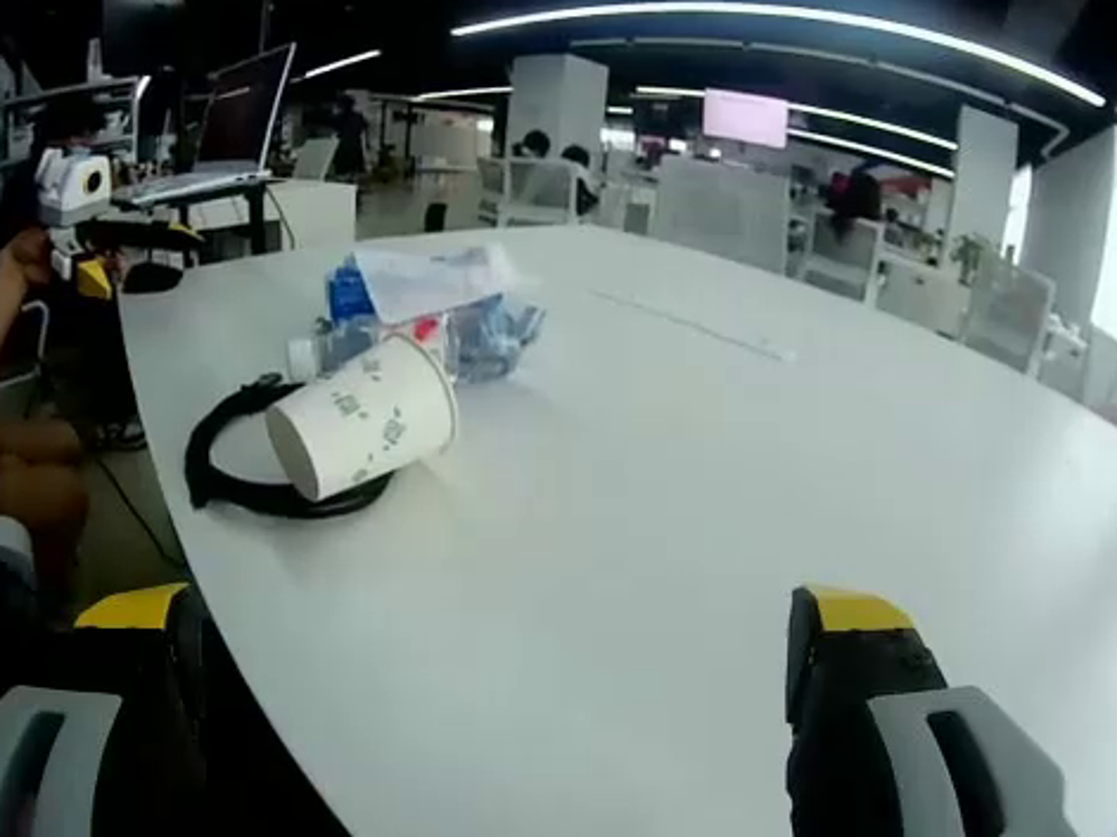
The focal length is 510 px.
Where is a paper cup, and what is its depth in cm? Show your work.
Location: (383, 411)
Opposite edges: (339, 371), (389, 470)
Apparent span = sqrt((389 - 339)**2 + (470 - 371)**2) = 111 px
Actual span ~ 5.7 cm
Distance from the camera = focal length * actual span / apparent span = 510 * 5.7 / 111 = 26.2 cm
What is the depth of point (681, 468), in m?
0.32
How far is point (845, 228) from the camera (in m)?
2.18
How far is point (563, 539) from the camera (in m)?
0.25
